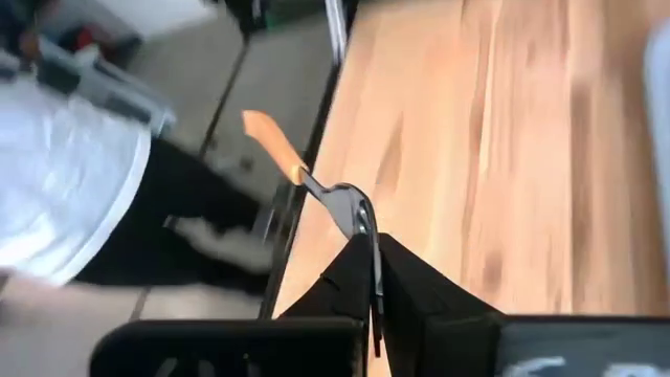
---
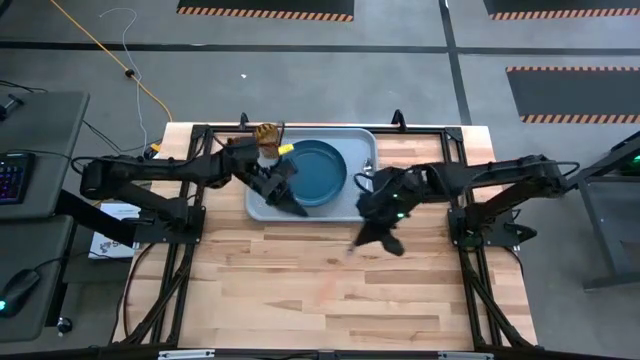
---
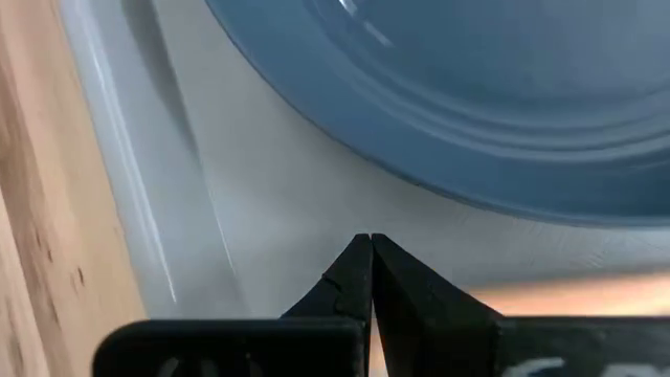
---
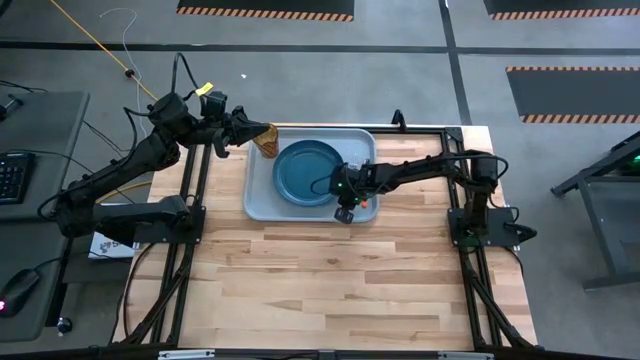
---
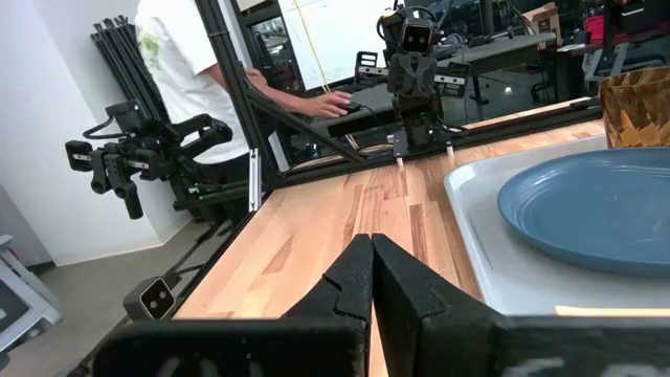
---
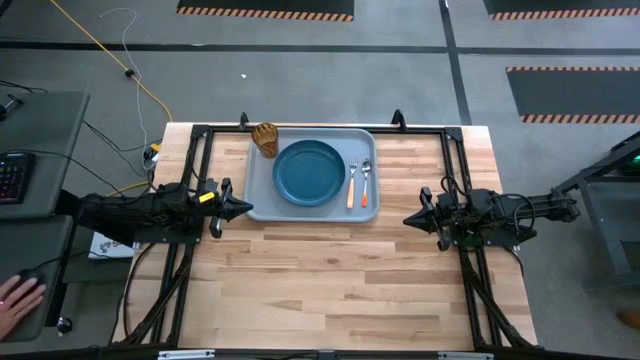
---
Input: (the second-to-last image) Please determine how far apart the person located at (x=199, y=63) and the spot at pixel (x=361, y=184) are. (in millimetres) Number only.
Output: 742
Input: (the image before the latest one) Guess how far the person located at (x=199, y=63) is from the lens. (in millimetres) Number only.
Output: 1081
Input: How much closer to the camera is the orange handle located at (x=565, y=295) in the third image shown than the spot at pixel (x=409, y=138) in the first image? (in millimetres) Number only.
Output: 328
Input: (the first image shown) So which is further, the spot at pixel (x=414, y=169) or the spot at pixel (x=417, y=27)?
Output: spot at pixel (x=417, y=27)
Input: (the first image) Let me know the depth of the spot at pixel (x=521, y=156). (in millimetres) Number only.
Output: 367
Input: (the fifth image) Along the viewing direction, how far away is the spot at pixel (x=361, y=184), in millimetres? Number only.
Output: 695
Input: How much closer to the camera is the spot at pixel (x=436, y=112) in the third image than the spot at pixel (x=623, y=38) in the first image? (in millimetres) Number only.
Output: 255
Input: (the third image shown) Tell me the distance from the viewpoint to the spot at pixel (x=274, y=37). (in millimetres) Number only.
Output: 103
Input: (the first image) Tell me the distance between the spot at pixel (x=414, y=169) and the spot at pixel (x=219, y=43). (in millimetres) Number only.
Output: 2738
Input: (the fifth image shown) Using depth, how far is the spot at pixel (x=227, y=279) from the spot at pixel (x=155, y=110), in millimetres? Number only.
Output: 2600
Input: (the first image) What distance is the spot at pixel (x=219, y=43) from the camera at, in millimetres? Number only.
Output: 2680
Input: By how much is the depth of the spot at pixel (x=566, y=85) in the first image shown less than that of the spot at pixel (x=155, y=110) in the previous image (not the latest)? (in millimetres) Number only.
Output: 2250
